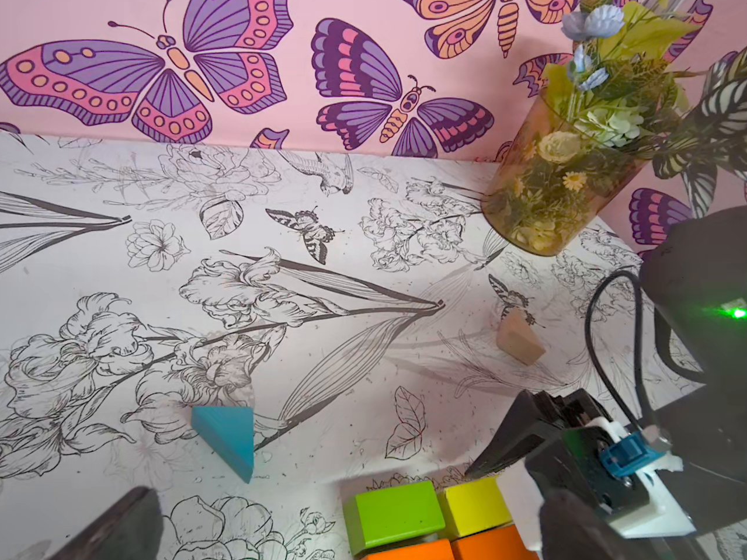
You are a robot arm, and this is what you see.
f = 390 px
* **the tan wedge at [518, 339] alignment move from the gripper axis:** Right 17.7 cm / down 14.7 cm
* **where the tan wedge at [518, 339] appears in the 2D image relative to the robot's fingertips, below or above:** Above
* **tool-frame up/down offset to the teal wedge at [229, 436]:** Down 11.2 cm
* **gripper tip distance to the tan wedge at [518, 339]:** 37.1 cm
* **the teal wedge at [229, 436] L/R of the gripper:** Left
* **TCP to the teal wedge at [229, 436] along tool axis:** 13.0 cm
